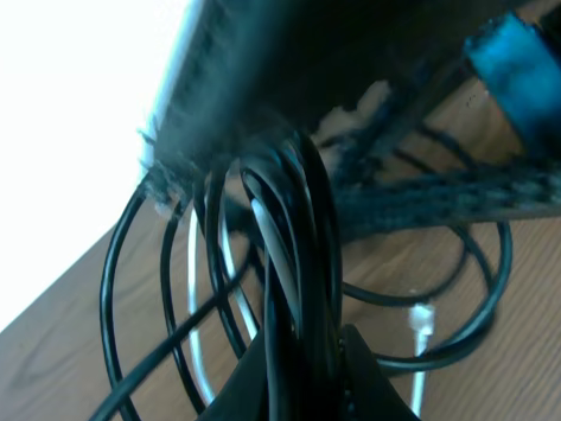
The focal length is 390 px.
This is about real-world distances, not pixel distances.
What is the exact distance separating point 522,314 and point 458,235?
0.076 m

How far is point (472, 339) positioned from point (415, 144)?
19.9cm

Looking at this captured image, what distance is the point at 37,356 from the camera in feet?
1.447

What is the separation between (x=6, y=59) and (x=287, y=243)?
1.453 feet

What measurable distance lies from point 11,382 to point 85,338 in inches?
3.85

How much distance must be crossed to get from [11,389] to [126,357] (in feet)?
0.497

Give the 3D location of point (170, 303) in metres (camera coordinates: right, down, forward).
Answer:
(-0.111, 0.094, 0.399)

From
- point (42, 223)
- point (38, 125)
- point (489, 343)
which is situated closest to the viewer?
point (489, 343)

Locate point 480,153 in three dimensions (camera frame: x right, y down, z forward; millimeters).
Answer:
(182, -52, 337)

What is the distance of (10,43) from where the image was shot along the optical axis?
1.289ft

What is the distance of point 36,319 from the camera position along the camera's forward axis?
481mm

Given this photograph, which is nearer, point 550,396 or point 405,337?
point 550,396

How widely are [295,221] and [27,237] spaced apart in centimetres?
49.2

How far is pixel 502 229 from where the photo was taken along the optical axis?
28.7cm

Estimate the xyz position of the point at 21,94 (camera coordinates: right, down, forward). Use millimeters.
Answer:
(-265, -120, 414)

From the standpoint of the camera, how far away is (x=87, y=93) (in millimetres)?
448

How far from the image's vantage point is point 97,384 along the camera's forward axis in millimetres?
378

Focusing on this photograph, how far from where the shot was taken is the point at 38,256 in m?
0.487

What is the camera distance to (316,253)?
0.080 meters

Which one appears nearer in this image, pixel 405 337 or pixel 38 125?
pixel 405 337

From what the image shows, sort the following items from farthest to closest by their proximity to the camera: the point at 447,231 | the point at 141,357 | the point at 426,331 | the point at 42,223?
the point at 42,223, the point at 141,357, the point at 447,231, the point at 426,331

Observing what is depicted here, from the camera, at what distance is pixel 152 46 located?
468mm

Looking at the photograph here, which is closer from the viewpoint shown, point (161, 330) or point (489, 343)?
point (489, 343)
